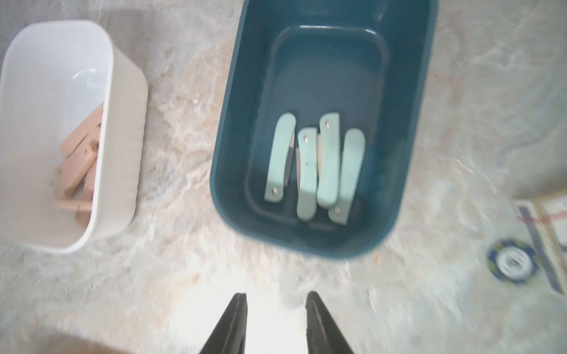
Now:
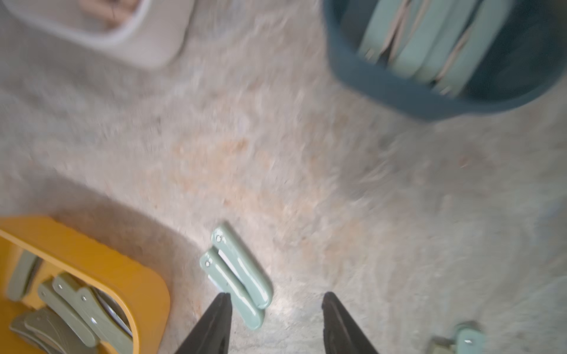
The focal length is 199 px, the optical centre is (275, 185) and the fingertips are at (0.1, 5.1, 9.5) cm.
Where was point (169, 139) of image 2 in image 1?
[139, 283]
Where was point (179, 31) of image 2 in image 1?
[131, 201]
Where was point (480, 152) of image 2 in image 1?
[387, 247]
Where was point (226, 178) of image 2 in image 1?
[189, 309]
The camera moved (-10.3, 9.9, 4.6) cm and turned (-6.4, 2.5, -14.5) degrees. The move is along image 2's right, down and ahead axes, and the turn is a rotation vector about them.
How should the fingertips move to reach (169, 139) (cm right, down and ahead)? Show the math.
Same point in image 1: (139, 283)
Lens distortion: small, but non-square pixels can throw off triangulation
Estimated depth ≈ 24.2 cm
Right of the camera ≈ -12.9 cm
Down from the camera ≈ -5.3 cm
From the fingertips = (right, down, depth) - fingertips = (-12.9, -5.3, 24.2) - (0.1, 5.1, 9.5) = (-13.0, -10.4, 14.7) cm
Would the fingertips close on that exact spot? no
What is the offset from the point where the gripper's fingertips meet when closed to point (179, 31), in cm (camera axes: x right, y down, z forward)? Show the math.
Same point in image 1: (131, 201)
Lens distortion: small, but non-square pixels can throw off triangulation
Estimated depth ≈ 21.5 cm
Right of the camera ≈ -10.4 cm
Down from the camera ≈ -15.5 cm
From the fingertips = (right, down, depth) - fingertips = (-10.4, -15.5, 21.5) - (0.1, 5.1, 9.5) = (-10.5, -20.6, 12.0) cm
Would the fingertips close on that exact spot? no
